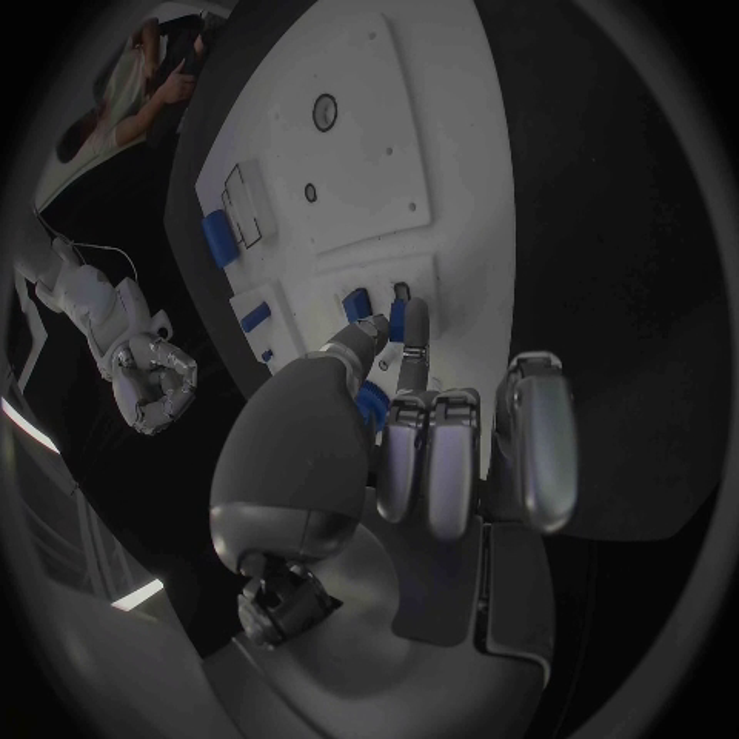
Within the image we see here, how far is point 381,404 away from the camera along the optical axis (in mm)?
219

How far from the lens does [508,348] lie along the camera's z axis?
0.429 ft

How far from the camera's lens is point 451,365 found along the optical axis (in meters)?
0.163

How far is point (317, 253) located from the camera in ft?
0.559

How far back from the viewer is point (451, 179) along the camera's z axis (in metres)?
0.096

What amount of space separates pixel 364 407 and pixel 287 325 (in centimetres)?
11.9

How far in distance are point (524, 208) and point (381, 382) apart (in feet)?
0.571

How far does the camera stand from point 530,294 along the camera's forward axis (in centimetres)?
10.8

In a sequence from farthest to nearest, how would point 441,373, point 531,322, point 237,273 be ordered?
point 237,273
point 441,373
point 531,322

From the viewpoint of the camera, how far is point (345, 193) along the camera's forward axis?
0.123 meters

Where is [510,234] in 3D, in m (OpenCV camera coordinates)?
(0.080, -0.063, 0.095)

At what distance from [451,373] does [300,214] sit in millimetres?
164

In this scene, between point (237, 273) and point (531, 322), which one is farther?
point (237, 273)

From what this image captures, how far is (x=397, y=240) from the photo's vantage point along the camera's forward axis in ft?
0.434

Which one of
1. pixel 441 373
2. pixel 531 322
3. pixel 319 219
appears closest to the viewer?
pixel 531 322

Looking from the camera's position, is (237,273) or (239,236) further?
(237,273)

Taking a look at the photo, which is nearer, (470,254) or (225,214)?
(470,254)

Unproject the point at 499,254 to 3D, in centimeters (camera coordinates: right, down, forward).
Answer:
(7.6, -5.5, 10.4)

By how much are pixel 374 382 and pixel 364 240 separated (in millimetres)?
118

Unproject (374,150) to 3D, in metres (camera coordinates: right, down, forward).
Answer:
(0.001, -0.105, 0.098)

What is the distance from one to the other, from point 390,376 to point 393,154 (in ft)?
0.500

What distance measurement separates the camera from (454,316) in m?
0.141
